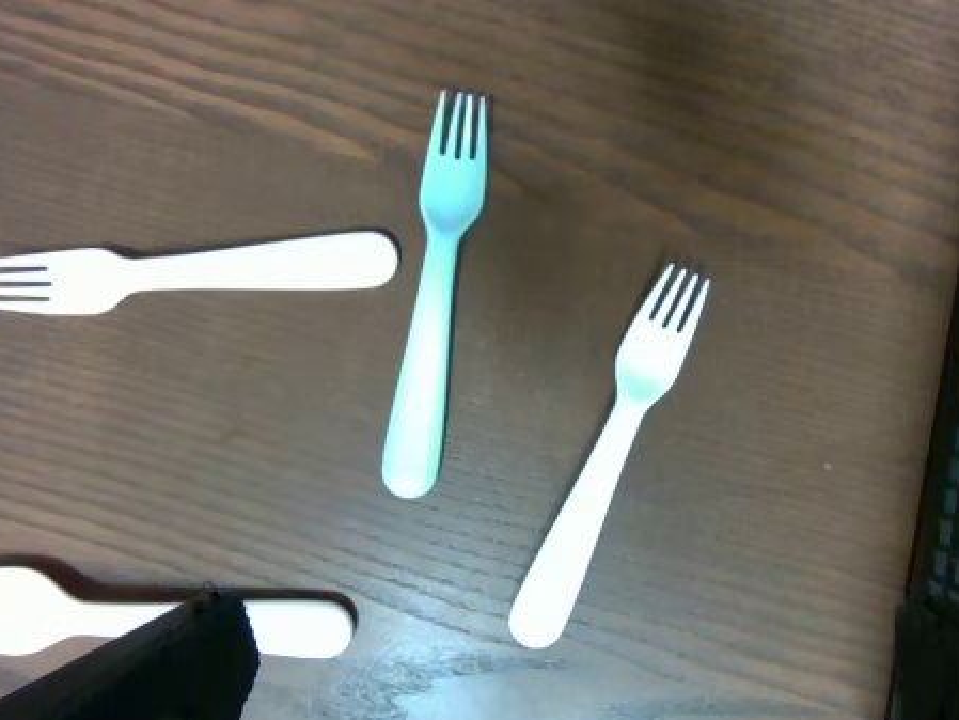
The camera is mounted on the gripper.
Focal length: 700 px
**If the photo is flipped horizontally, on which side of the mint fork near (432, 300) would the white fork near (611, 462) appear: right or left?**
Left.

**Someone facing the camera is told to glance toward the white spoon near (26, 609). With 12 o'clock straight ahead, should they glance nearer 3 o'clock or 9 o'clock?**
3 o'clock.

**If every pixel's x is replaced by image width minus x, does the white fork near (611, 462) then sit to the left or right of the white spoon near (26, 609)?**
Left.

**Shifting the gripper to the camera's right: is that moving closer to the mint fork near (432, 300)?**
No.

